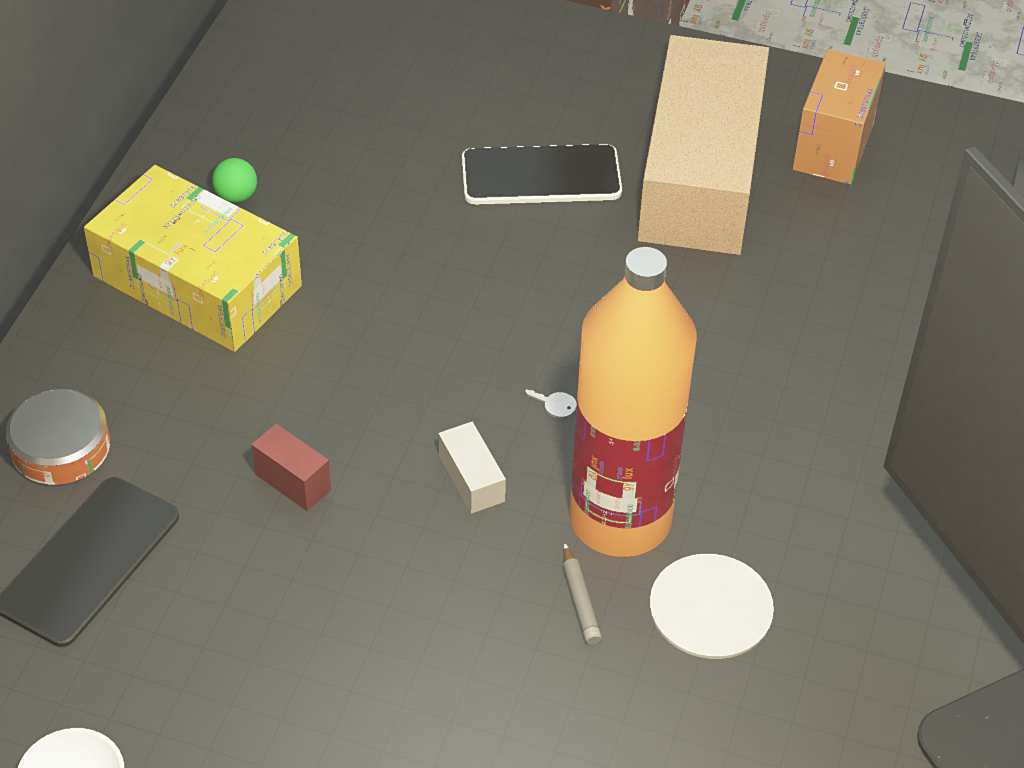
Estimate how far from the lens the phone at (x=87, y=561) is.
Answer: Around 167 cm
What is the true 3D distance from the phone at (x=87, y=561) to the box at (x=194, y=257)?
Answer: Around 31 cm
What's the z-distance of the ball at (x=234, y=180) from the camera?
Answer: Around 192 cm
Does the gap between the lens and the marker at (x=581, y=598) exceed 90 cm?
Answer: Yes
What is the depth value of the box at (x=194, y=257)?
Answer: Around 182 cm
